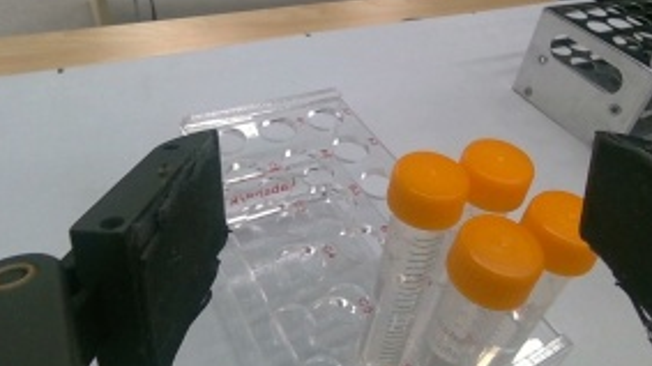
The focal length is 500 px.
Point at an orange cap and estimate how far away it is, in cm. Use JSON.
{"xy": [494, 263], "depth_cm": 11.1}
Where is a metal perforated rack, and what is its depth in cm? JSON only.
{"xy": [588, 79], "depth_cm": 35.8}
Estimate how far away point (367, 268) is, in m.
0.173
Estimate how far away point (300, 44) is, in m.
0.434
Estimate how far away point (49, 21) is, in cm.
179.2
